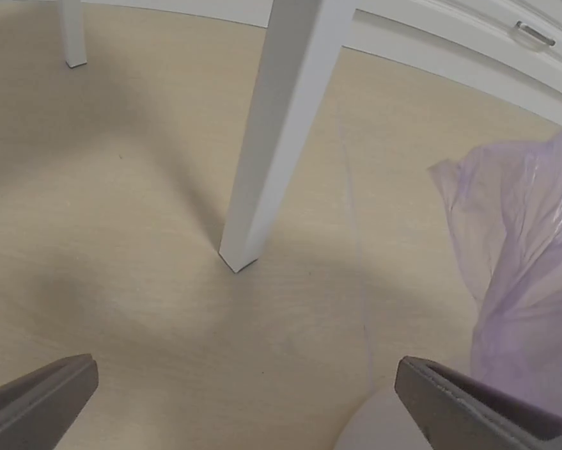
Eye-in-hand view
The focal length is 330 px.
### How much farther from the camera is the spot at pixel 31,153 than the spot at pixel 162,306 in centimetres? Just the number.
3.8

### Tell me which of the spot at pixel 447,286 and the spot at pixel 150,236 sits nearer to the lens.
spot at pixel 150,236

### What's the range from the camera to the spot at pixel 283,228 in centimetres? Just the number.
31.3

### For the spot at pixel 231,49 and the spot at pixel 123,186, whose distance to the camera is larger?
spot at pixel 231,49

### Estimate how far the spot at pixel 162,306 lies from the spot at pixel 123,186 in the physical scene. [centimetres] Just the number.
12.4

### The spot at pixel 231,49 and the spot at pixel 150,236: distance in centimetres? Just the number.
36.3

